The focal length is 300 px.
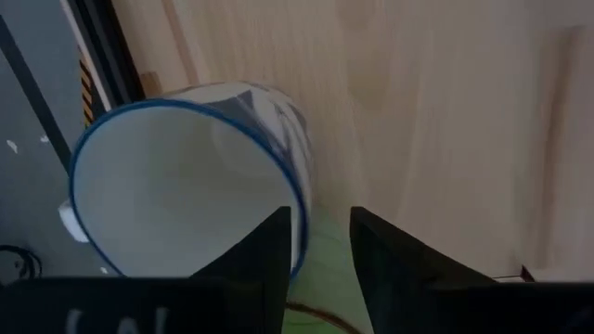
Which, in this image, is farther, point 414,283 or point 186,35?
point 186,35

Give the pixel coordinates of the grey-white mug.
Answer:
(186, 181)

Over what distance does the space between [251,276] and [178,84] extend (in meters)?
0.175

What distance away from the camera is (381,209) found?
214 mm

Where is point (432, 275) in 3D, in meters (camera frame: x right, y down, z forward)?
(0.027, 0.021, 0.060)

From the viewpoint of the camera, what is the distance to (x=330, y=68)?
0.586 feet

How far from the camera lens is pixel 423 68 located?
17.2 centimetres

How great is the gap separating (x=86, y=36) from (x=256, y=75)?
0.113 m

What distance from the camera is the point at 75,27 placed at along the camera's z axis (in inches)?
7.46

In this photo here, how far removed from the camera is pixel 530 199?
23.8 cm

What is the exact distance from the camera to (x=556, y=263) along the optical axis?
0.850 ft

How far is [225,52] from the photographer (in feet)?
0.603

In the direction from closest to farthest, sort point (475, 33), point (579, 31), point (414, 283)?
point (414, 283)
point (475, 33)
point (579, 31)

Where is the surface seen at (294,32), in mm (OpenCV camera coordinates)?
(-3, -79, 173)

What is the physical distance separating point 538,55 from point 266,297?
9.29 inches

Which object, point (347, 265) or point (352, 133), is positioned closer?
point (352, 133)

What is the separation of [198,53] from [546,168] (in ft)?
0.865

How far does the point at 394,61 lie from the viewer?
0.173m
